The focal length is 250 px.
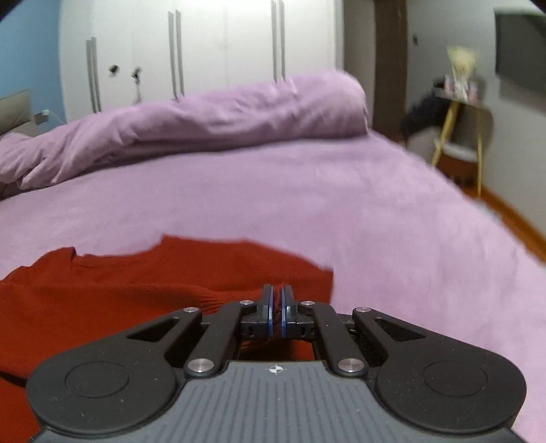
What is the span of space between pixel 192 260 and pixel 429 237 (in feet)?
0.928

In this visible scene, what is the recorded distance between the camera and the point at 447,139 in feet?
4.998

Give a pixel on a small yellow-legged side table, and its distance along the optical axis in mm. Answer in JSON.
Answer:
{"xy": [447, 127], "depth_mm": 1408}

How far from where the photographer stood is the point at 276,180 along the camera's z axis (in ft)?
1.440

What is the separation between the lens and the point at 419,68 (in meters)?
1.961

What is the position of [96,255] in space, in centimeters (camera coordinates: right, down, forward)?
(-23.6, 3.2, 27.3)

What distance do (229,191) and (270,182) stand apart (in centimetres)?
7.3

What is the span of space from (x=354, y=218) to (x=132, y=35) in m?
2.200

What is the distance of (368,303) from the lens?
0.209 meters

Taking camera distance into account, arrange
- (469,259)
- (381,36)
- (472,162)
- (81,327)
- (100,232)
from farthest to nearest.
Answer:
(381,36), (472,162), (100,232), (469,259), (81,327)

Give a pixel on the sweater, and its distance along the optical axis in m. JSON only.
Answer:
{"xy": [119, 293], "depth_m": 0.206}

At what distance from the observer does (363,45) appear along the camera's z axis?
2725 mm

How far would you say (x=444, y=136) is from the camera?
1.439 m

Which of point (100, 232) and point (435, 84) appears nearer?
point (100, 232)

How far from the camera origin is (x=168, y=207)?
0.381 metres

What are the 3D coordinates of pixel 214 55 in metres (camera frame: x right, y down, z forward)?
(-0.464, -1.318, 1.537)

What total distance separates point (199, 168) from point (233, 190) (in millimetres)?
156

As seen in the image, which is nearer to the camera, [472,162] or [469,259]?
[469,259]

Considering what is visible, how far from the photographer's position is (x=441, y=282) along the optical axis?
0.710 feet
